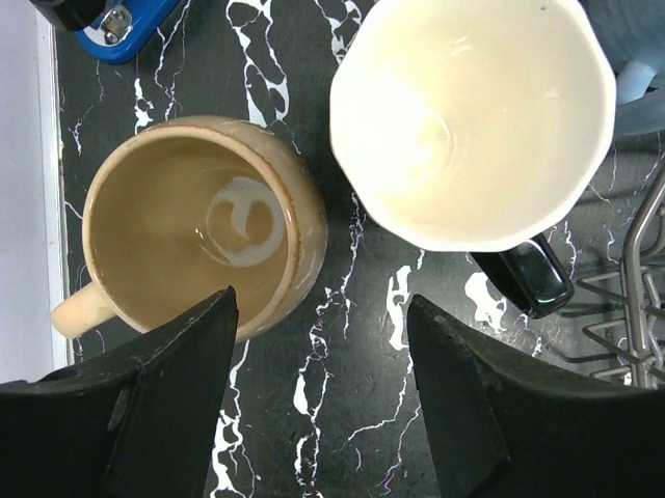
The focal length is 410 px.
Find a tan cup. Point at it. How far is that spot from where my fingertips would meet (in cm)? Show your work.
Where the fingertips would meet: pixel (319, 303), depth: about 14.9 cm
Tan cup: pixel (202, 206), depth: about 22.5 cm
Ahead = object depth - fingertip depth = 22.5 - 14.9 = 7.6 cm
Right of the fingertips: about -6.6 cm
Down from the fingertips: about -4.4 cm
Total distance = sqrt(ahead^2 + right^2 + down^2) = sqrt(7.6^2 + (-6.6)^2 + (-4.4)^2) = 11.0 cm
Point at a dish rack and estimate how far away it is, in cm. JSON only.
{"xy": [640, 360], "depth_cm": 17.4}
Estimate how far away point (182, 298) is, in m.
0.191
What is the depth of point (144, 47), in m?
0.228
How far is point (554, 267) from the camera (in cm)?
13.5
